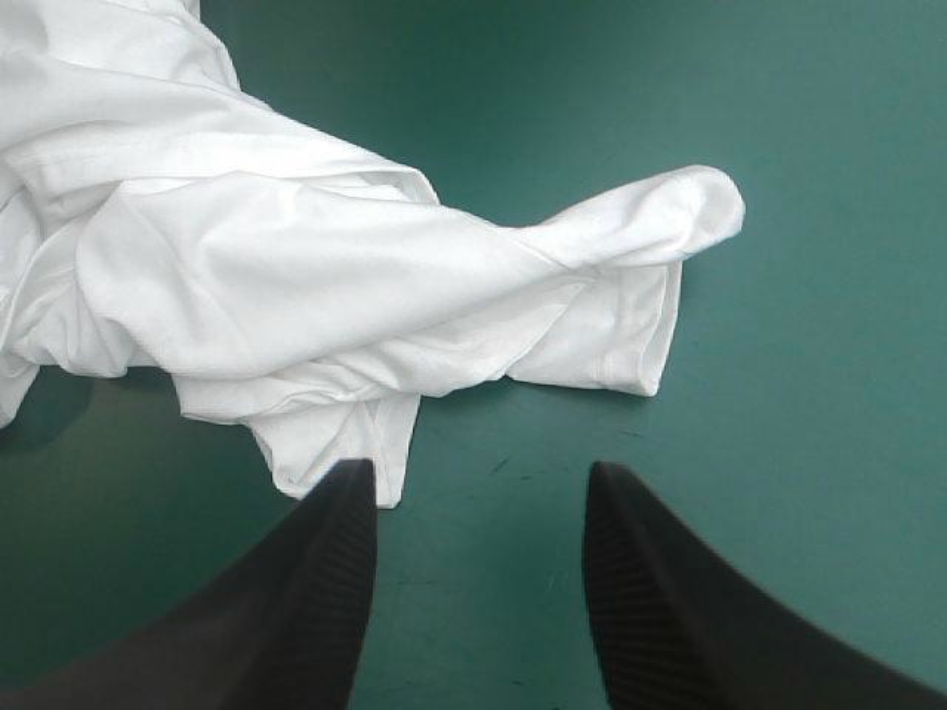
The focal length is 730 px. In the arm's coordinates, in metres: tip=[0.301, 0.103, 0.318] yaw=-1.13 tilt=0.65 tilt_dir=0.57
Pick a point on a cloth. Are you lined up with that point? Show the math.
Cloth: pixel (193, 232)
Going straight down, the gripper lands at: (516, 523)
Error right in the image ≈ -0.151 m
Error up in the image ≈ 0.129 m
Image right, in the arm's axes = (cos(yaw), sin(yaw)) = (cos(-1.13), sin(-1.13)) = (0.427, -0.904)
Image up, in the arm's axes = (-sin(yaw), cos(yaw)) = (0.904, 0.427)
Move = error right × image right + error up × image up = -0.151 × (0.427, -0.904) + 0.129 × (0.904, 0.427) = (0.052, 0.192) m
Goal = tip + move = (0.301, 0.103) + (0.052, 0.192) = (0.353, 0.295) m
Length of the move = √(0.052² + 0.192²) = 0.199 m
Lined up (within 0.02 m)? 0.199 ≥ 0.02, so no
